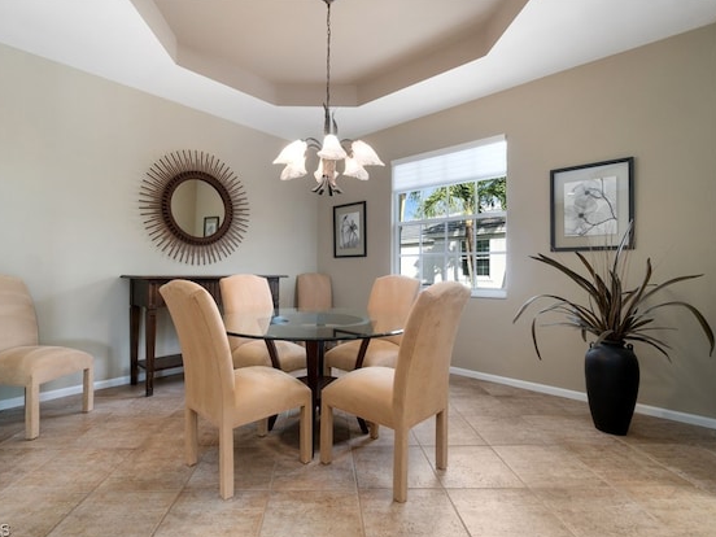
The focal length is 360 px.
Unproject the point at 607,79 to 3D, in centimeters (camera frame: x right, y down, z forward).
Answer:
(191, -145, 287)

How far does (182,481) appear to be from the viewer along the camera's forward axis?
166 centimetres

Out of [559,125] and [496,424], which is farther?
[559,125]

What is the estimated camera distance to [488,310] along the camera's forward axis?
136 inches

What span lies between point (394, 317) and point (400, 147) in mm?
2401

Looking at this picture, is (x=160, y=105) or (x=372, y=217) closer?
(x=160, y=105)

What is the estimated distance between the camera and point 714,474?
190 cm

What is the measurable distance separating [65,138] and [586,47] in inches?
162

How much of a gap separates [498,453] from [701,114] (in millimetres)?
2599

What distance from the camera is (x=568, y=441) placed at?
7.33ft

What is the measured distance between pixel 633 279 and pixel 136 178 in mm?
4217

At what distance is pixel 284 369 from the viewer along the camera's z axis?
2.41 metres

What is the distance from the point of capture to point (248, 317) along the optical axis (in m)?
2.41

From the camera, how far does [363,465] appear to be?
1887mm

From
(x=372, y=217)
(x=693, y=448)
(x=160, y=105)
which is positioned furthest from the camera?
(x=372, y=217)

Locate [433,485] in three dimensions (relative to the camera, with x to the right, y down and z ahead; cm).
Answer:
(36, 104, 172)

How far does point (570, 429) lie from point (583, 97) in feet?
8.28

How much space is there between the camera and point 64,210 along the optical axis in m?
2.74

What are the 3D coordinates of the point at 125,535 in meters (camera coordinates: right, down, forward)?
(-0.89, 1.02, 1.30)

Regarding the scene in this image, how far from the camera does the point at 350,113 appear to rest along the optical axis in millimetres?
3848

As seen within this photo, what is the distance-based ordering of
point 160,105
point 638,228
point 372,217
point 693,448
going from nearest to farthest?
point 693,448 → point 638,228 → point 160,105 → point 372,217

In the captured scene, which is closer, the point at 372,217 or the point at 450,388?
the point at 450,388

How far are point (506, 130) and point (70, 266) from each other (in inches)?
156
